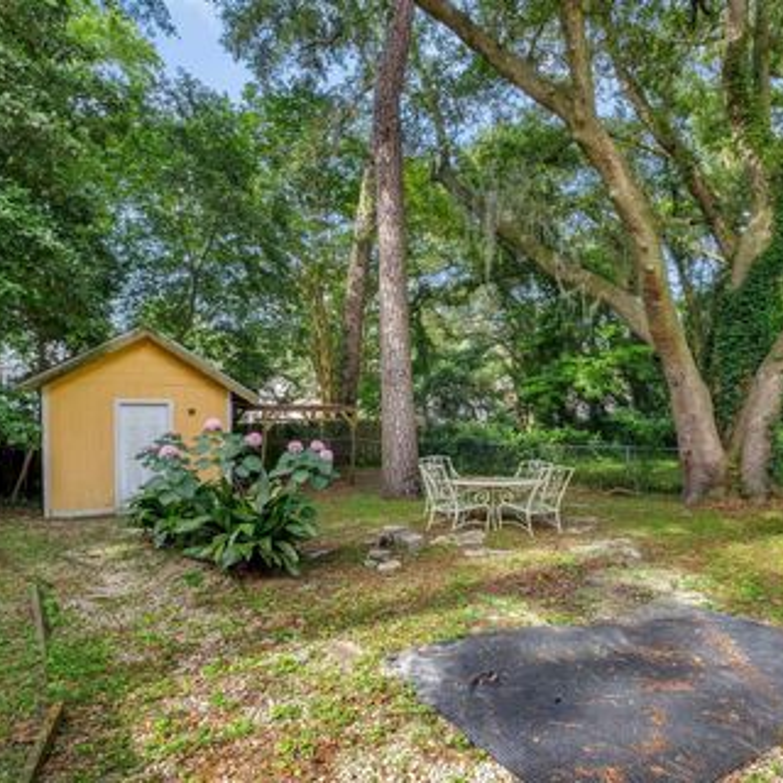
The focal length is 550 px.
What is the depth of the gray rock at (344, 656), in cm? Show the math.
Edge pixels: (329, 640), (357, 663)
Actual size ≈ 22.3 cm
Size in pixels = √((357 - 329)² + (663 - 640)²) = 36 px
Distance from the camera = focal length · actual size / size in pixels = 550 · 22.3 / 36 = 340.7 cm
